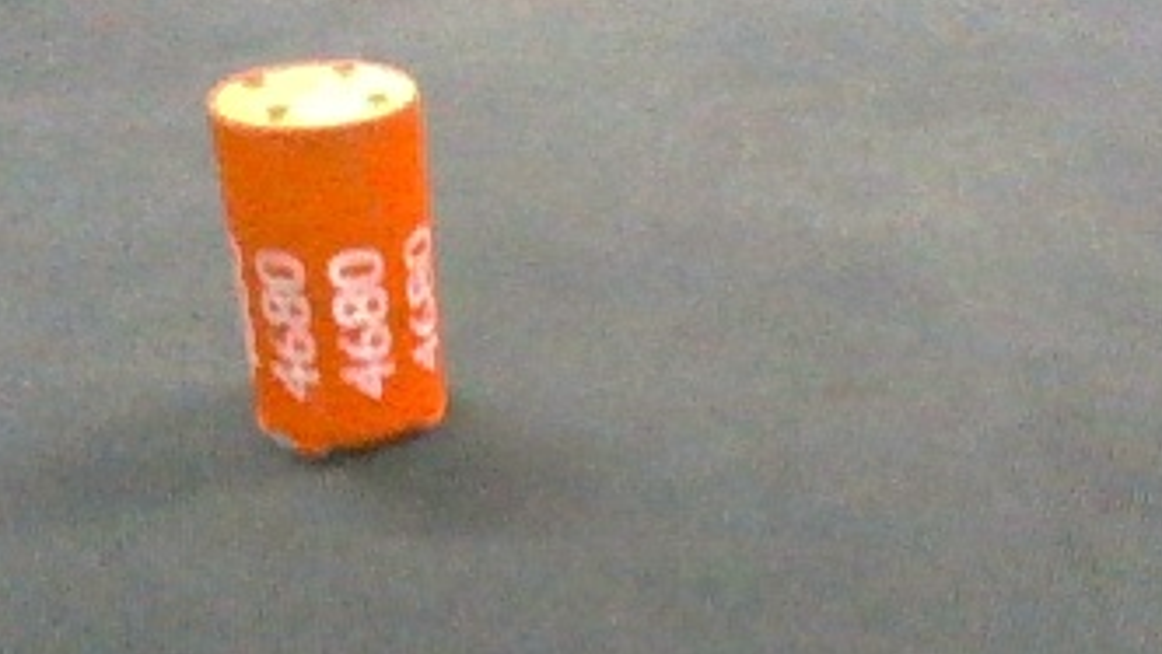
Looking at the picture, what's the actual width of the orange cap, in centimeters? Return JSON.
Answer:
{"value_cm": 4.3}
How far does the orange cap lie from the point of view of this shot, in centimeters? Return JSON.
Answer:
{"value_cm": 30.3}
